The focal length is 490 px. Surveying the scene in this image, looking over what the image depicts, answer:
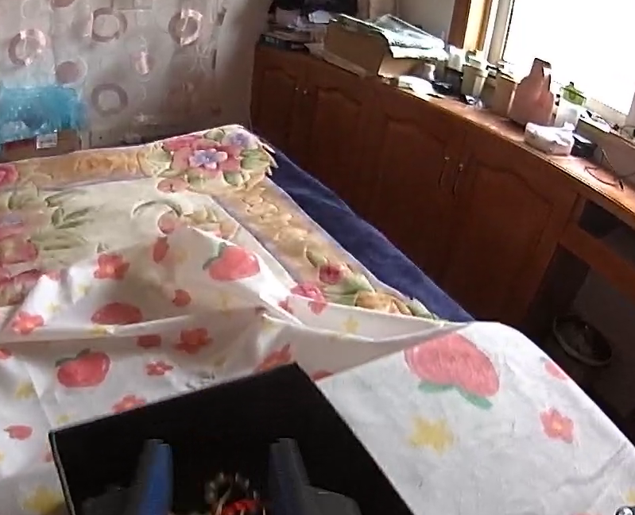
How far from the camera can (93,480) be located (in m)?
0.19

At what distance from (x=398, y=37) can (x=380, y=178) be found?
0.51 meters

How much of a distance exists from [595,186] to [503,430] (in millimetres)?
1037

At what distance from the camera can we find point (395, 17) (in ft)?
5.88

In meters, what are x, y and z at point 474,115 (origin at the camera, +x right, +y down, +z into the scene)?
(0.499, -0.450, 1.438)

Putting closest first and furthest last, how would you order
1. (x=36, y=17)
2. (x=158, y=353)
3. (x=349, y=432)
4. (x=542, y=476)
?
(x=349, y=432), (x=542, y=476), (x=158, y=353), (x=36, y=17)

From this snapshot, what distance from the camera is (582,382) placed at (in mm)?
1396

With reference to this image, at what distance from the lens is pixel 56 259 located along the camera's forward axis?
81.0 cm

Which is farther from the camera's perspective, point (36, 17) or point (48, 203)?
point (36, 17)

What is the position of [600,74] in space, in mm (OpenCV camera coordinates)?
(1038, -681, 1460)

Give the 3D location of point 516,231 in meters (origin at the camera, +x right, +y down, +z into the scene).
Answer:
(0.574, -0.090, 1.322)

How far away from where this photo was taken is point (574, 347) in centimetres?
143.8

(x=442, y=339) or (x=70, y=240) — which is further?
(x=70, y=240)

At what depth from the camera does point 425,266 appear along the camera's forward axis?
161.8 cm

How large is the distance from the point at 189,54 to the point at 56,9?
1.903 ft

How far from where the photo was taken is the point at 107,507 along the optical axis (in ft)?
0.27

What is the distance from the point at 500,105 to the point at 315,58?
0.73m

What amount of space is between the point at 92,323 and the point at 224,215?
449mm

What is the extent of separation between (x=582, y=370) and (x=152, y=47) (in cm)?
194.6

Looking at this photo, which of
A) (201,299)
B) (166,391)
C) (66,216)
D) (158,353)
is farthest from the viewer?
(66,216)

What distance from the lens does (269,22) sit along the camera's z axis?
2.04 m

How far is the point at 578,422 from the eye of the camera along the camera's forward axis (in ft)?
1.09

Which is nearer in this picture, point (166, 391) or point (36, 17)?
point (166, 391)
